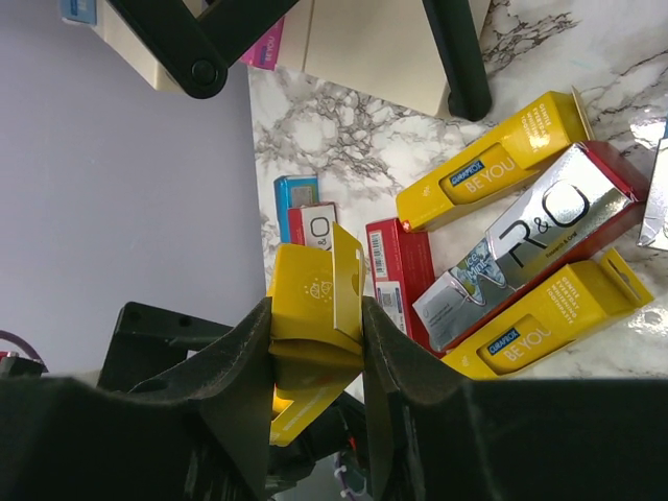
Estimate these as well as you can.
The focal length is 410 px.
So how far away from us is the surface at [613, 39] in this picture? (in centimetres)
24.1

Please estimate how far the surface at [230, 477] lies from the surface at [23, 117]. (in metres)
0.684

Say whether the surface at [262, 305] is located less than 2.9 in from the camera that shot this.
no

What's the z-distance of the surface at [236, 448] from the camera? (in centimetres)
7.2

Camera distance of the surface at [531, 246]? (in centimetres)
25.7

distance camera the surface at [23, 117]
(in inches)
22.2

